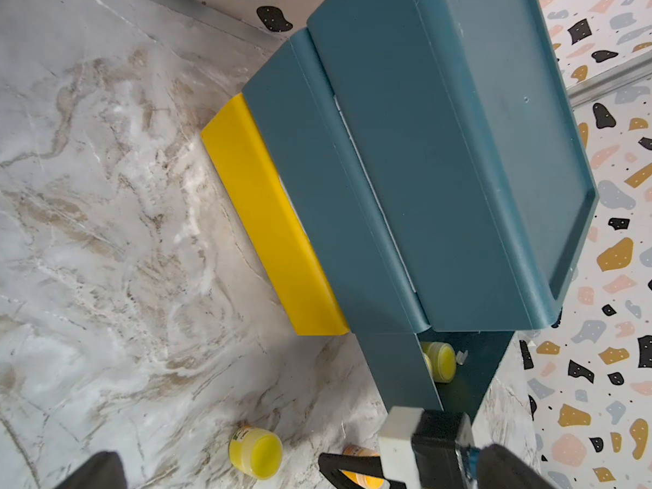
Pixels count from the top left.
From this vantage point, how far off is the point at x=314, y=422? Tell me briefly.
Answer:
Close to 35.9 centimetres.
Quick one: depth of the point at x=596, y=77? Answer in a sentence.
Answer:
The camera is 67.4 centimetres from the point at x=596, y=77.
Is the point at x=418, y=0 nearer to the camera than the point at x=247, y=205, or the other way round? Answer in a sentence.
Answer:
The nearer one is the point at x=418, y=0.
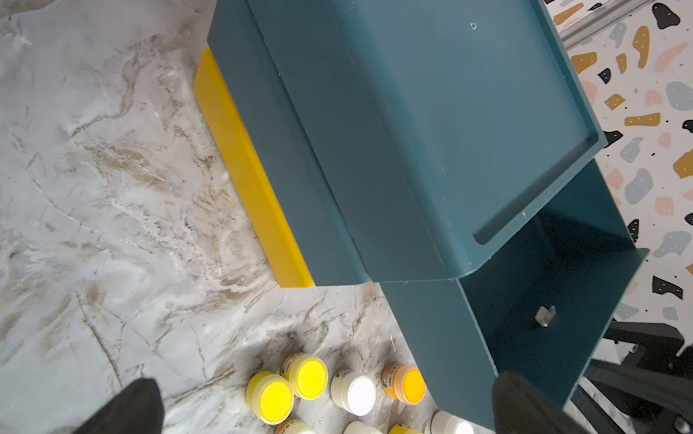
From this vantage point, how far off is the point at x=23, y=242? Tell me briefly.
Answer:
Close to 24.2 centimetres.
Quick one: depth of the point at x=647, y=60? Answer in a sentence.
Answer:
The camera is 61.3 centimetres from the point at x=647, y=60.
Is the point at x=291, y=56 nearer to the camera than the point at x=194, y=400, or the other way round? Answer in a sentence.
Answer:
The nearer one is the point at x=291, y=56.
